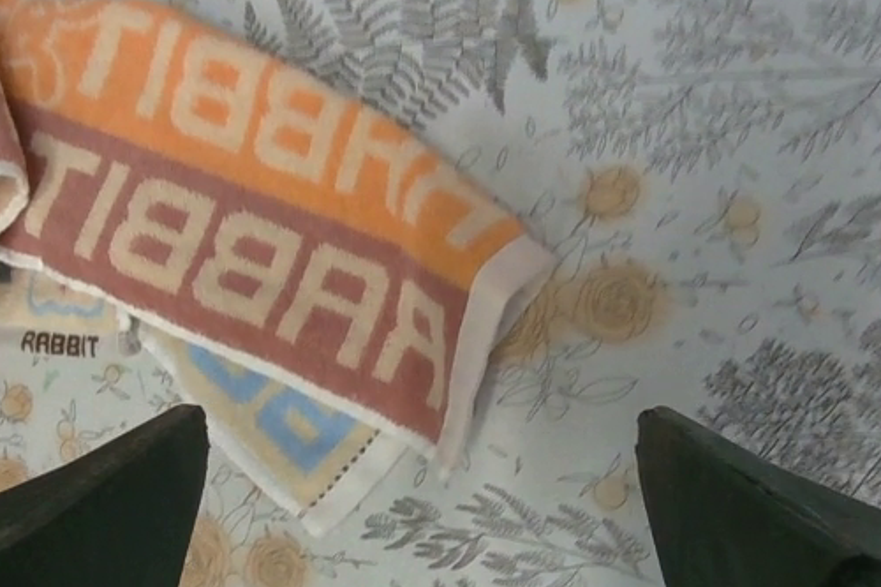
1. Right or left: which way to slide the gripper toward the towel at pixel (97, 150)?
left
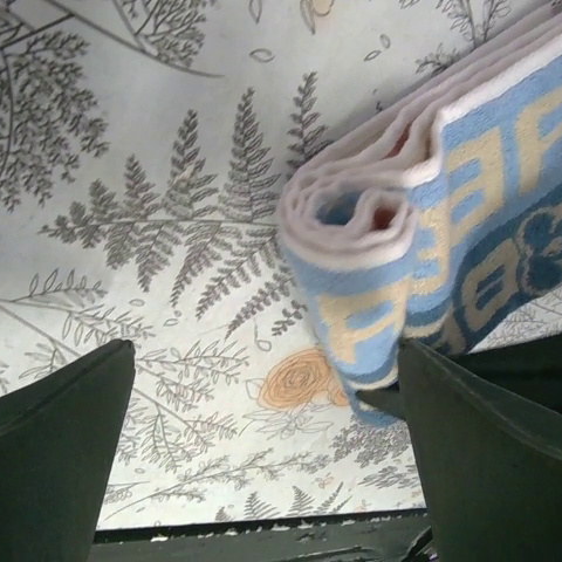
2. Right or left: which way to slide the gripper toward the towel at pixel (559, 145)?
right
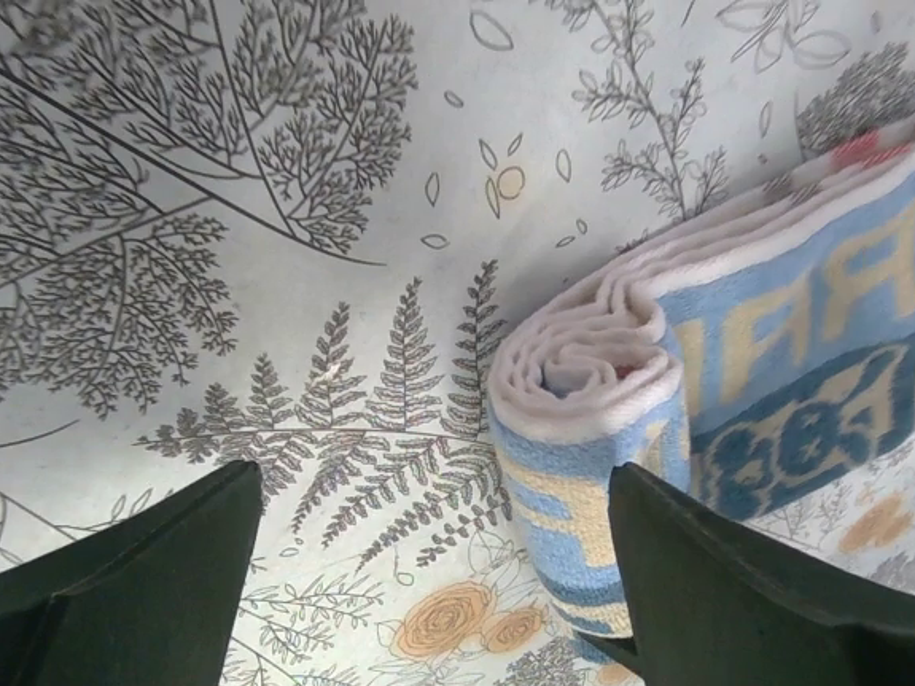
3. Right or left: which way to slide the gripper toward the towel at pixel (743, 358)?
right
